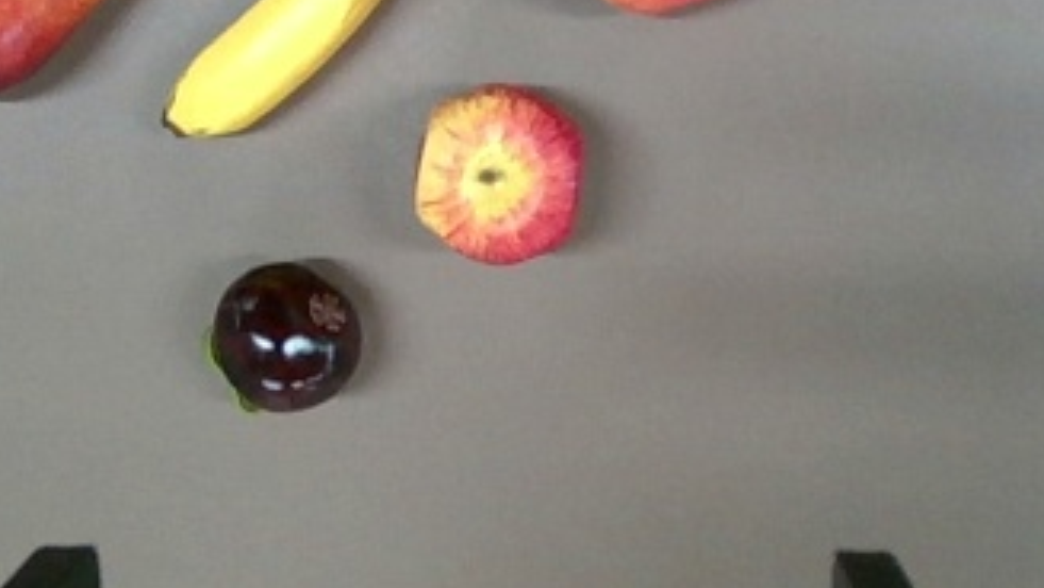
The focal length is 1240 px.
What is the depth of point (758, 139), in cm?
52.3
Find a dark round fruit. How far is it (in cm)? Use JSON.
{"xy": [288, 327], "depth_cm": 49.0}
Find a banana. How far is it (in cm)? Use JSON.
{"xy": [288, 36], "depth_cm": 48.9}
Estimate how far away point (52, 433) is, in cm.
54.9
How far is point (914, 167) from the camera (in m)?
0.522
